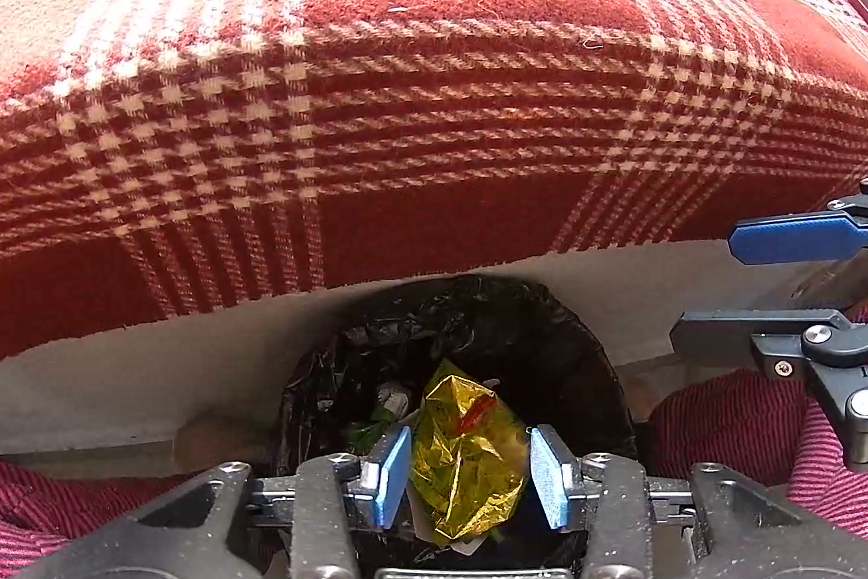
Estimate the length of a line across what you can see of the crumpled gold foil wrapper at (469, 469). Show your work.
Actual size ~ 14.6 cm
Edges: (464, 543), (475, 381)
Size in the image = sqrt((475 - 464)**2 + (543 - 381)**2) = 162 px
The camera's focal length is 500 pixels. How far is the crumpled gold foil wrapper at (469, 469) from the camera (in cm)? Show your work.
Distance = focal length * actual size / size in the image = 500 * 14.6 / 162 = 45.1 cm
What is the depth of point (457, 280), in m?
0.365
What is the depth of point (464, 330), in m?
0.408
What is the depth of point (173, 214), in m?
0.159
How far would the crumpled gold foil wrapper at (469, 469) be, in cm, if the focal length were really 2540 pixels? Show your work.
Distance = focal length * actual size / size in the image = 2540 * 14.6 / 162 = 228.9 cm
